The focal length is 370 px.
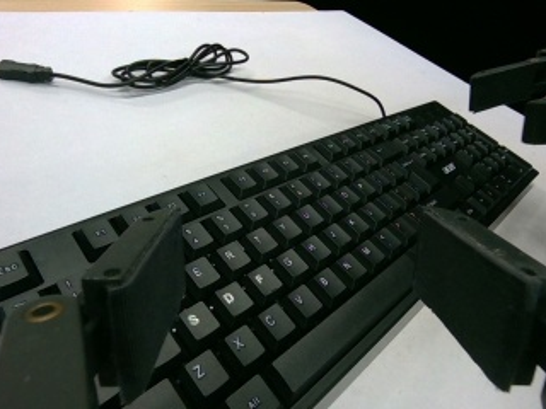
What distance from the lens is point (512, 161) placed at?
0.356m

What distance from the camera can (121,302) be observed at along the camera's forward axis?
66 mm

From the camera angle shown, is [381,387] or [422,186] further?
[422,186]

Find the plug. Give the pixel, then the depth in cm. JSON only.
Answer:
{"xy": [11, 70], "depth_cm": 26.2}

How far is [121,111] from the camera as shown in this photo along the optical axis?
27.6 cm

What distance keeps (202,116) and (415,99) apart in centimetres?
27.7

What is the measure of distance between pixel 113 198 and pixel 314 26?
1.455ft

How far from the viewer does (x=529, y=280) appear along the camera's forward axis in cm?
6.7

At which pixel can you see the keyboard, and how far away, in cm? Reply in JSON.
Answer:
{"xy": [319, 212], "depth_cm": 22.5}

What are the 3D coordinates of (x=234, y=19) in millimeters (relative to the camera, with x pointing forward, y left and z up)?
(473, 49, 237)

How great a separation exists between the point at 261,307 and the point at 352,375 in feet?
0.182

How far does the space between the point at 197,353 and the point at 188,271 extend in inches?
1.44

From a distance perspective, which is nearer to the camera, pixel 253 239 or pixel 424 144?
pixel 253 239

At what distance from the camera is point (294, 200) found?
0.741 ft

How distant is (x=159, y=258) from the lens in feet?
0.279

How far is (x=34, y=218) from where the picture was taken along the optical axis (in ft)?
0.628

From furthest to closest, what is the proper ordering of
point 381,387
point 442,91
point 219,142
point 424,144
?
1. point 442,91
2. point 424,144
3. point 219,142
4. point 381,387

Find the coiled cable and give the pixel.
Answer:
(181, 67)

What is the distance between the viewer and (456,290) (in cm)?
8.7

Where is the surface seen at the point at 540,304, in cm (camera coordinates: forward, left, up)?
(6.8, -5.0, -1.9)
